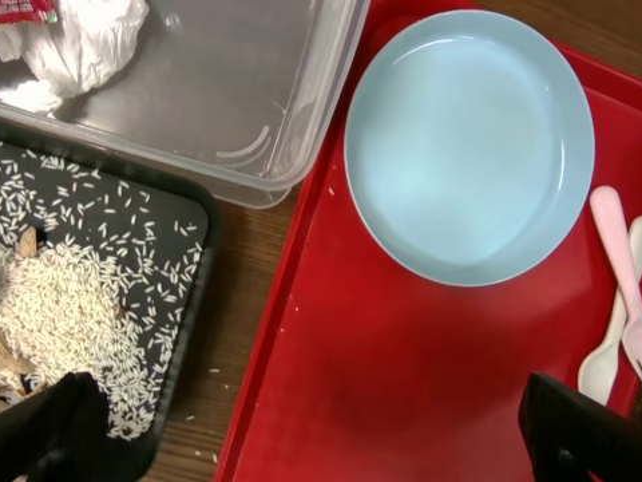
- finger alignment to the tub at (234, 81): Left: 2 inches, up: 2 inches
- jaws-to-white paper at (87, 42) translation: Left: 5 inches, up: 3 inches, forward: 8 inches
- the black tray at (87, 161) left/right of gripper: Left
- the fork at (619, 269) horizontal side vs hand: Right
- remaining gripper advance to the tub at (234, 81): 9 inches
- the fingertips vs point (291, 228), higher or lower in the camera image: Lower
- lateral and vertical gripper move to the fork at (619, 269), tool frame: Right: 9 inches, down: 4 inches
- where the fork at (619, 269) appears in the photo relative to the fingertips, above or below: Above
